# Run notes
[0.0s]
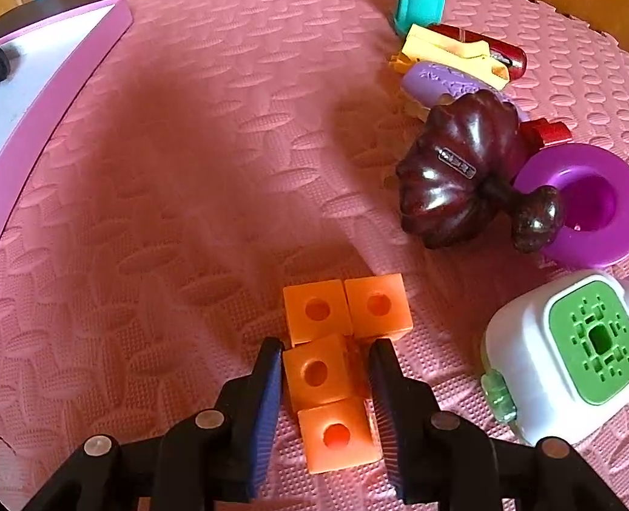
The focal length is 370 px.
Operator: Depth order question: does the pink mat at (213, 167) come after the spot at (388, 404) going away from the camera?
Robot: Yes
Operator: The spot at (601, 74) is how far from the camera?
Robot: ~23cm
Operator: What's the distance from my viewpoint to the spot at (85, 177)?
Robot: ~17cm
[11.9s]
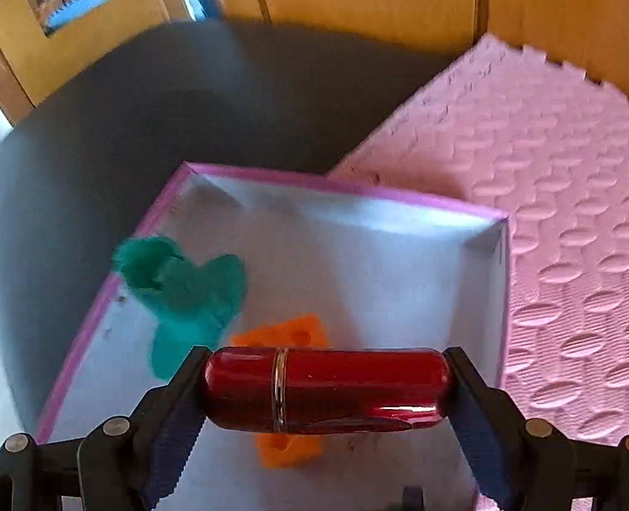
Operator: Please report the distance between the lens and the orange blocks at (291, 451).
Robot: ~13cm
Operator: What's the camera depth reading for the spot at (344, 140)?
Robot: ~29cm
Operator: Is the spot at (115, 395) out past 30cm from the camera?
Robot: No
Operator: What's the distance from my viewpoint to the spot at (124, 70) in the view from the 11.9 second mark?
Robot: ~55cm
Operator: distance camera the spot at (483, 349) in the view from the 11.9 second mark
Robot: ~15cm
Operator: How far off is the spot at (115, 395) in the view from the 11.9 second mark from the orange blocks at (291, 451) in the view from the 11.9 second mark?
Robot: ~10cm
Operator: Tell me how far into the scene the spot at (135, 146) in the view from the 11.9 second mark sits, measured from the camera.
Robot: ~37cm
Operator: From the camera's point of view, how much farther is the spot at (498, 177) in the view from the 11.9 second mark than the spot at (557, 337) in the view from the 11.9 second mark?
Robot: ~6cm
